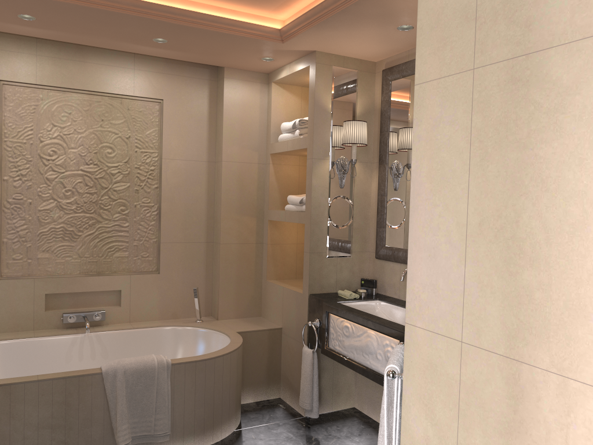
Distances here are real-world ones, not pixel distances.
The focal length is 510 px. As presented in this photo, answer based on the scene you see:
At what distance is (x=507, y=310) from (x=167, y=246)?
3.20 m

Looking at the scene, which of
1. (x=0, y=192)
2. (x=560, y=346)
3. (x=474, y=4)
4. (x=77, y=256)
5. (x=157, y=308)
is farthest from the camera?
(x=157, y=308)

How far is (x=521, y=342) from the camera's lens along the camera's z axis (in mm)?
1062

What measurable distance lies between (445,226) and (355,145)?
88.5 inches

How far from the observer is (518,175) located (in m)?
1.07

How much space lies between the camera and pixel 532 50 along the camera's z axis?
1045 millimetres

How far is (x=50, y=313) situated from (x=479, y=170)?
332 centimetres

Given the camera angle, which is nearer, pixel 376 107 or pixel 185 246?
pixel 376 107

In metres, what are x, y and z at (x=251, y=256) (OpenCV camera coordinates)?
(-0.36, 0.28, 4.12)

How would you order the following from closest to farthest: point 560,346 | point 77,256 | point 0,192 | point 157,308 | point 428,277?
point 560,346 < point 428,277 < point 0,192 < point 77,256 < point 157,308

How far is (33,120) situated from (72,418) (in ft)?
6.56

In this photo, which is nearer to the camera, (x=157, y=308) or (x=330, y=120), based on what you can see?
(x=330, y=120)

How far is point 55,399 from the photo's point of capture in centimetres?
266

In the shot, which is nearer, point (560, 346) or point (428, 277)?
point (560, 346)

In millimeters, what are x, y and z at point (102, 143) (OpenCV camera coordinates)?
(-1407, -572, 3718)

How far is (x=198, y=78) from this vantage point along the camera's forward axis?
4000 millimetres

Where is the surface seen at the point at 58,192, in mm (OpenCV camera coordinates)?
(-1670, -213, 3599)

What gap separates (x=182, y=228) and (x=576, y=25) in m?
3.37

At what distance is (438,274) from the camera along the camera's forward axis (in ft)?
4.18

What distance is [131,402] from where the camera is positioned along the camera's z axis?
280cm

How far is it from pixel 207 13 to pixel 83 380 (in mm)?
2202

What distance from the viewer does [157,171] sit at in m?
3.91

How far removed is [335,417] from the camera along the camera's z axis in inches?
140
